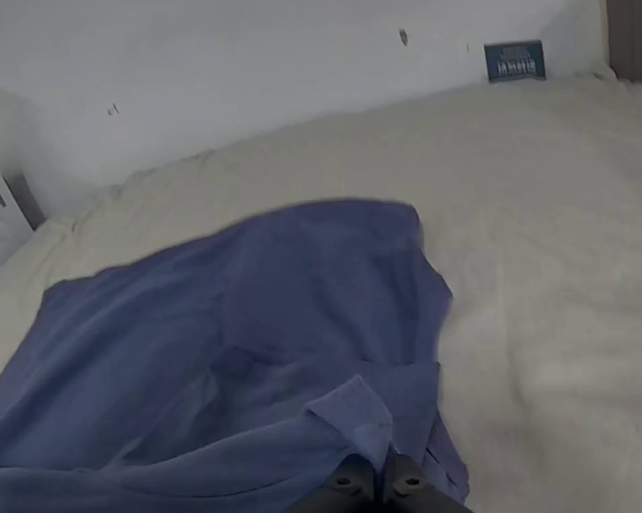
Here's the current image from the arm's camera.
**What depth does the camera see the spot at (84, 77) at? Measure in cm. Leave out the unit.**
112.0

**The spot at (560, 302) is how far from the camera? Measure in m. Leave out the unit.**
0.256

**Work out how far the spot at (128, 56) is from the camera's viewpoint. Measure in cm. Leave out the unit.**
107.3

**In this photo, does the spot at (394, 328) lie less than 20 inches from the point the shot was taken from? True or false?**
True.

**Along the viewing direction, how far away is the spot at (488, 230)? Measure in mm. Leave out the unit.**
359

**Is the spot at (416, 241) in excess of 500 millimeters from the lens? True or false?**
False.

